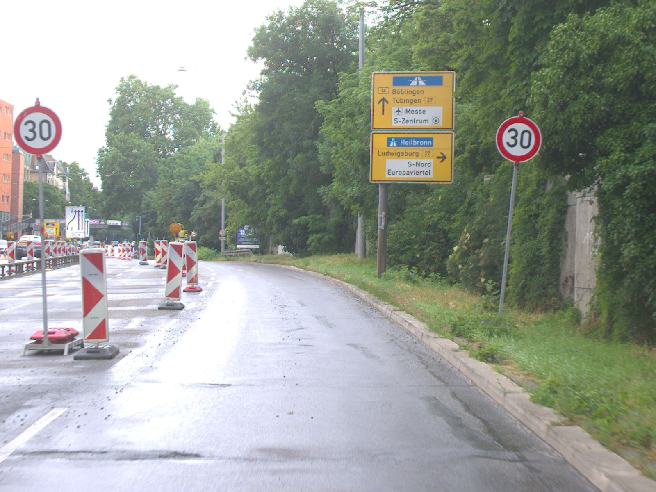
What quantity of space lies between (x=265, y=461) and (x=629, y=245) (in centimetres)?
1113

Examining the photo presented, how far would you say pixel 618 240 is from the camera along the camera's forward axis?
62.6 ft

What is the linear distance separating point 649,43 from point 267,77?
53.5m

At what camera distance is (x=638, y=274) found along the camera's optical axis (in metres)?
19.2

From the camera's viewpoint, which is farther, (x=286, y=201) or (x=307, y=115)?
(x=286, y=201)

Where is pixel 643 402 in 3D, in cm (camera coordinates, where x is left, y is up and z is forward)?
(-257, -127, 1143)

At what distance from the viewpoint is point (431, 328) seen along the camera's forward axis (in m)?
19.7

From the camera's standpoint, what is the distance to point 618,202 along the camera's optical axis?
60.7ft

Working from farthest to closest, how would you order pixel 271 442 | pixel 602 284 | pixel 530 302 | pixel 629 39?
pixel 530 302, pixel 602 284, pixel 629 39, pixel 271 442

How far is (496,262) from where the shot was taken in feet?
111

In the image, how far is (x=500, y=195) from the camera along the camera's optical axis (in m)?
41.7

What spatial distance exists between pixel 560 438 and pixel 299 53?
61691 millimetres

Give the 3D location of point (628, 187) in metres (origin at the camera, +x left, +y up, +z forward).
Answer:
(-3.73, 0.72, 17.45)

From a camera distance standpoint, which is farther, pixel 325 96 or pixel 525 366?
pixel 325 96

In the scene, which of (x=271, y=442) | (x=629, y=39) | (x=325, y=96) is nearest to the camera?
(x=271, y=442)

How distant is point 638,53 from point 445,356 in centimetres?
450

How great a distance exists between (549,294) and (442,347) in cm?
948

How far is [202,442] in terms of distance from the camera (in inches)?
393

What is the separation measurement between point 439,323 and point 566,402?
29.3ft

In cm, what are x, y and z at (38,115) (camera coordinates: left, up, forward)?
(343, 153, 1662)

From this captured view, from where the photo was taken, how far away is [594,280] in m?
23.2

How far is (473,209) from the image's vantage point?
42781 millimetres

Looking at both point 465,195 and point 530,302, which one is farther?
point 465,195
